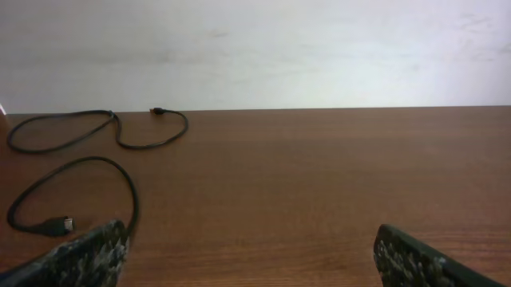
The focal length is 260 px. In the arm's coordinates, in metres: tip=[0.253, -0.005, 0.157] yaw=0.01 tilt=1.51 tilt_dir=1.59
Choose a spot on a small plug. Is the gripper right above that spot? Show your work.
Small plug: pixel (57, 226)
Spot straight below the gripper: below the image
Offset right in the image ≈ -0.231 m
Offset up in the image ≈ 0.139 m
Image right, in the arm's axes = (cos(yaw), sin(yaw)) = (cos(0.01), sin(0.01)) = (1.000, 0.010)
Image up, in the arm's axes = (-sin(yaw), cos(yaw)) = (-0.010, 1.000)
Move = offset right * image right + offset up * image up = -0.231 * (1.000, 0.010) + 0.139 * (-0.010, 1.000) = (-0.232, 0.137) m
Target = tip + move = (0.253, -0.005) + (-0.232, 0.137) = (0.021, 0.132) m
Length of the move = sqrt((-0.232)^2 + 0.137^2) = 0.269 m
Lined up (within 0.02 m)? 0.269 >= 0.02, so no
